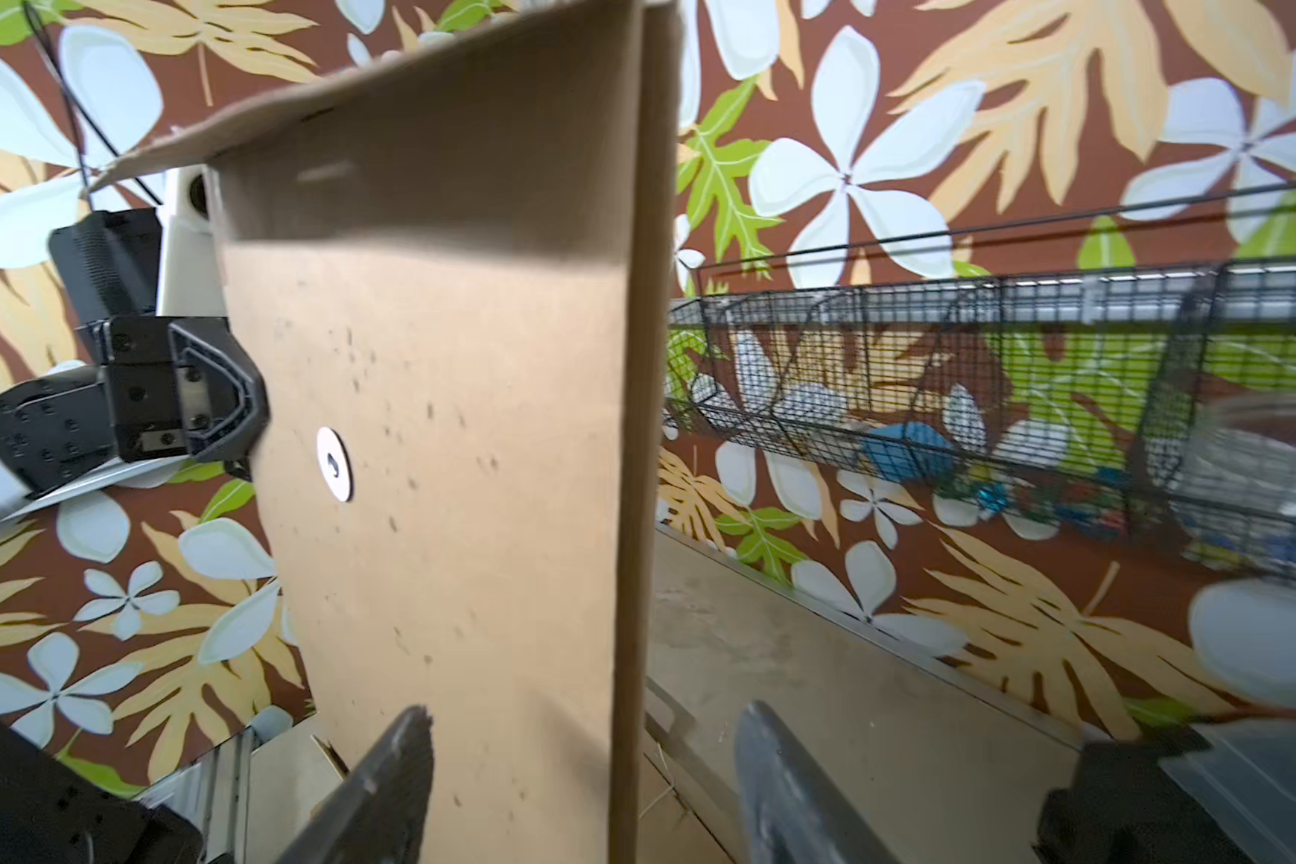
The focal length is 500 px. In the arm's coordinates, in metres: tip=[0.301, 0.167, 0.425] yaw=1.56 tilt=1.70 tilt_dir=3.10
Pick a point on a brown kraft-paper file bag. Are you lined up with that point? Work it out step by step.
Brown kraft-paper file bag: at (442, 197)
Spot straight below the gripper: (586, 740)
Offset right in the picture ≈ -0.006 m
Offset up in the picture ≈ 0.029 m
Picture right, in the arm's axes = (cos(yaw), sin(yaw)) = (cos(1.56), sin(1.56)) = (0.011, 1.000)
Picture up, in the arm's axes = (-sin(yaw), cos(yaw)) = (-1.000, 0.011)
Move = offset right * picture right + offset up * picture up = -0.006 * (0.011, 1.000) + 0.029 * (-1.000, 0.011) = (-0.029, -0.006) m
Goal = tip + move = (0.301, 0.167) + (-0.029, -0.006) = (0.272, 0.161) m
Length of the move = sqrt((-0.029)^2 + (-0.006)^2) = 0.030 m
Lined up (within 0.02 m)? 0.030 >= 0.02, so no
